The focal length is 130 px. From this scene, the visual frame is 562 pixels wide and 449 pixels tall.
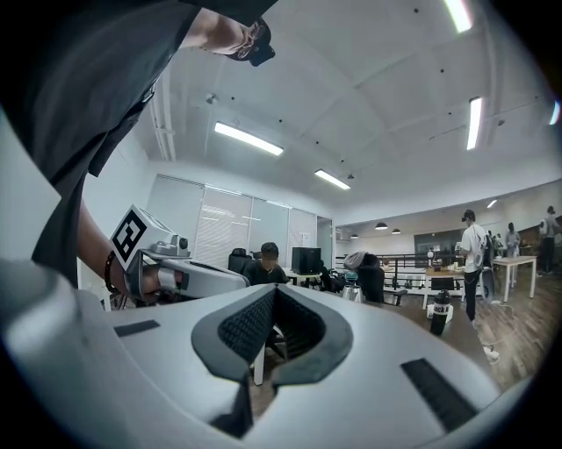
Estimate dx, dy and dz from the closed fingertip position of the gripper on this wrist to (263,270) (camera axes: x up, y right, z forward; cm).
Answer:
(-49.7, -17.6, 131.4)

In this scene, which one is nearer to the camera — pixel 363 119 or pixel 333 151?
pixel 363 119

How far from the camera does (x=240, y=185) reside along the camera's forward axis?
118.40 inches

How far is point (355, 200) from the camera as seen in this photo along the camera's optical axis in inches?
165.75

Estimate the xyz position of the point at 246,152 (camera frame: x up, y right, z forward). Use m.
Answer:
(1.781, -0.873, 3.140)

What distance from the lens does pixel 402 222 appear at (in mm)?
4934

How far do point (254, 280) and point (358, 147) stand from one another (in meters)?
3.731

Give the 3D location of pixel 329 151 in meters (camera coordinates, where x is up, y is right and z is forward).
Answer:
(1.860, 1.311, 3.170)

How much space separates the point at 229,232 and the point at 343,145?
344.1 centimetres

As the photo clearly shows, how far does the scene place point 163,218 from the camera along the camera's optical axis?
2050 mm

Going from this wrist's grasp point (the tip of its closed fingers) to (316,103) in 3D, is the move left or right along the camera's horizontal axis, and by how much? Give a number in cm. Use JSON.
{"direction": "right", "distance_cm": 68.9}

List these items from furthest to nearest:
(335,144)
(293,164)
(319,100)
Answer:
1. (293,164)
2. (335,144)
3. (319,100)

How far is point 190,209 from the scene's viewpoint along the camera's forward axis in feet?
7.705

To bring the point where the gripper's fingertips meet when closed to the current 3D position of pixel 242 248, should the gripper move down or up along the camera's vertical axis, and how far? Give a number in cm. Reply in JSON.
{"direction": "down", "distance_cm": 49.8}

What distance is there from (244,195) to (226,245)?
1216mm

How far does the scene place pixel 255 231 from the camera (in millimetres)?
3045

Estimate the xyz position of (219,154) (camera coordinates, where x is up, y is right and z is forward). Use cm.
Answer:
(156.8, -141.8, 278.3)

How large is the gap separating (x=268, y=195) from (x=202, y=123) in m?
2.352

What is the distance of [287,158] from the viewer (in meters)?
3.406

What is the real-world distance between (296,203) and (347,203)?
6.686 feet

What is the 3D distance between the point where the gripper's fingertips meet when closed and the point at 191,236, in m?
2.795

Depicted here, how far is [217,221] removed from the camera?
2.617 meters

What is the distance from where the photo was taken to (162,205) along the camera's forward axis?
2.053 m

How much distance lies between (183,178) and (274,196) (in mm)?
2174

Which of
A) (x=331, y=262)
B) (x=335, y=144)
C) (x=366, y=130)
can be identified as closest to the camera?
(x=366, y=130)

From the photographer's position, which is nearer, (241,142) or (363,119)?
(363,119)
